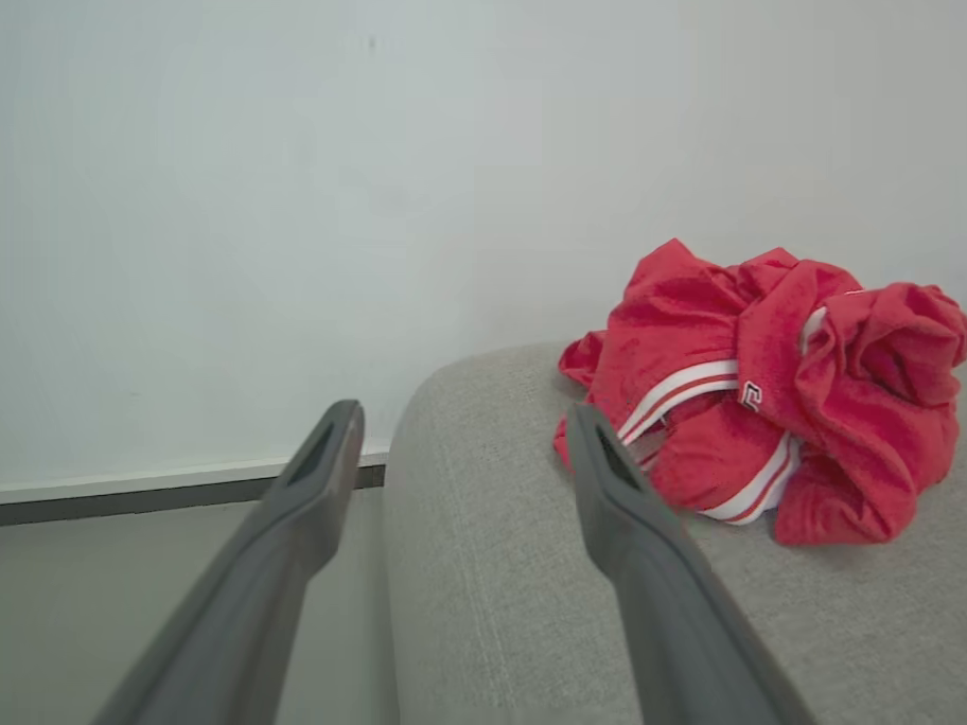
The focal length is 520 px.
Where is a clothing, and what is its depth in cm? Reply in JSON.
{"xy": [780, 408], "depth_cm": 24.5}
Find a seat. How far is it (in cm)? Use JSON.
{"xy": [537, 618], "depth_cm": 24.5}
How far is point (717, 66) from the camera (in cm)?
61.1
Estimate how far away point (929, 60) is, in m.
0.654
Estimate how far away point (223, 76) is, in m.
0.525
